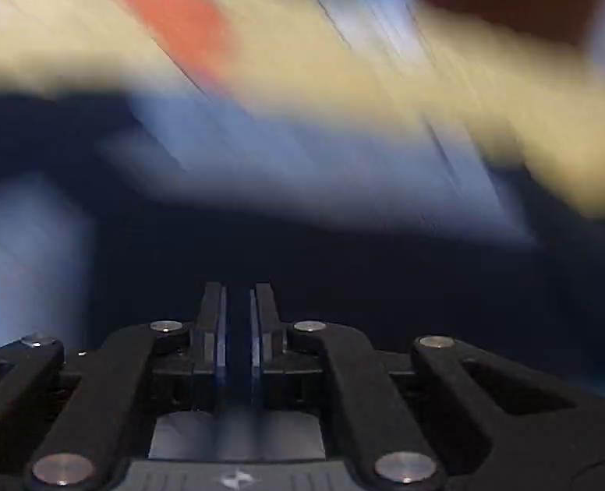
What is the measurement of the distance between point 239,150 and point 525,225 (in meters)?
0.16

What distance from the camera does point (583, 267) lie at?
288mm

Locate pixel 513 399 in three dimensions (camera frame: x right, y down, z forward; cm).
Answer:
(3.3, 2.4, 8.5)

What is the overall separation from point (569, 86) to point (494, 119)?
0.20 m

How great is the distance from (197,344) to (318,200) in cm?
17.1

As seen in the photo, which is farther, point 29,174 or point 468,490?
point 29,174

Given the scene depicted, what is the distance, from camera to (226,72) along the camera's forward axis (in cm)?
33.5

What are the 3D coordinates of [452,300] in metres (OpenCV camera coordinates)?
(0.063, 0.024, 0.241)

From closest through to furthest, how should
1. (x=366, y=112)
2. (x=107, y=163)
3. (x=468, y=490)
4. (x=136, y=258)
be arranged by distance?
1. (x=468, y=490)
2. (x=136, y=258)
3. (x=107, y=163)
4. (x=366, y=112)

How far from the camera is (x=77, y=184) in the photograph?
8.83 inches

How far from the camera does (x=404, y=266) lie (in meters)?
0.25

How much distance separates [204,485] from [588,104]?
1.848ft

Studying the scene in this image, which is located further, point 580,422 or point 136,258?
point 136,258

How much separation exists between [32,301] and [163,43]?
0.21 meters

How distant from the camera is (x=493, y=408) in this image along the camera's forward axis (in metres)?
0.08

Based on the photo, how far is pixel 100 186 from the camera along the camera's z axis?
228 mm

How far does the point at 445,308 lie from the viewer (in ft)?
0.78

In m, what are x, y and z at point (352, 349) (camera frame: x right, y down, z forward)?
(0.009, 0.018, 0.098)

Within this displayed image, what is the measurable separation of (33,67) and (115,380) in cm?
24.9

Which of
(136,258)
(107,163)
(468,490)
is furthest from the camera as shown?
(107,163)

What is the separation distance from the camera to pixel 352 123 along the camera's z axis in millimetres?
337

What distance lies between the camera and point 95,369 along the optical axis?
86 millimetres

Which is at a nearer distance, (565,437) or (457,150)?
(565,437)
